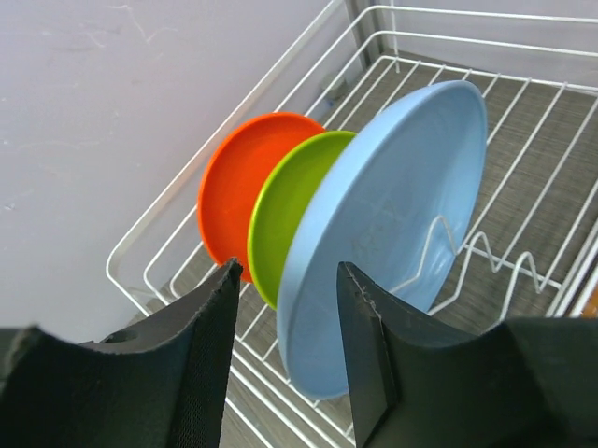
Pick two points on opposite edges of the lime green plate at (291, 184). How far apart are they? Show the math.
Actual size: about 11.2 cm
Edge pixels: (253, 281), (321, 133)
Size in pixels = sqrt((321 - 253)^2 + (281 - 133)^2) = 163 px
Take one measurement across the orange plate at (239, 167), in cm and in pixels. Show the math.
Actual size: about 13.0 cm
Edge pixels: (212, 257), (283, 112)
Size in pixels = sqrt((283 - 212)^2 + (257 - 112)^2) = 161 px
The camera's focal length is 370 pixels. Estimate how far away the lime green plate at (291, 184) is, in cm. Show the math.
Distance from the camera = focal length * actual size / size in pixels = 370 * 11.2 / 163 = 25.4 cm
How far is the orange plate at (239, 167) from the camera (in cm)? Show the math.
Distance from the camera = focal length * actual size / size in pixels = 370 * 13.0 / 161 = 29.9 cm
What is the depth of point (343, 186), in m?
0.144
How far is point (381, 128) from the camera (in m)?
0.153
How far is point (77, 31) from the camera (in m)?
0.275
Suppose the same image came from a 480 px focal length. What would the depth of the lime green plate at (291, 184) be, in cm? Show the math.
Distance from the camera = focal length * actual size / size in pixels = 480 * 11.2 / 163 = 33.0 cm
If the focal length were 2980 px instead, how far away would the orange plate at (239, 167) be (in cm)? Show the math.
Distance from the camera = focal length * actual size / size in pixels = 2980 * 13.0 / 161 = 240.6 cm
